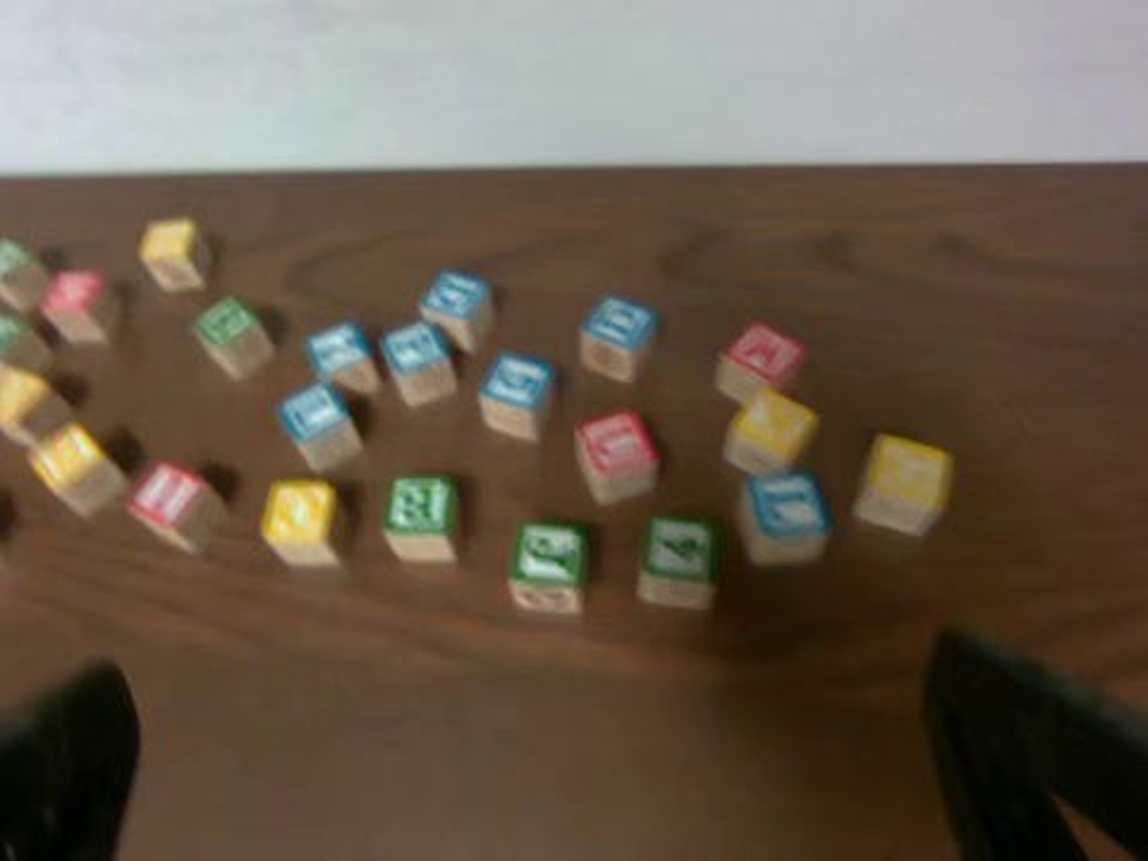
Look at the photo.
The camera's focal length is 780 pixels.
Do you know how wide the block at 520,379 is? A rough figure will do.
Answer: About 4 cm.
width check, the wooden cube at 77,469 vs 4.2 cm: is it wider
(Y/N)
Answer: N.
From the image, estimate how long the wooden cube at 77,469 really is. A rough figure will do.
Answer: About 5 cm.
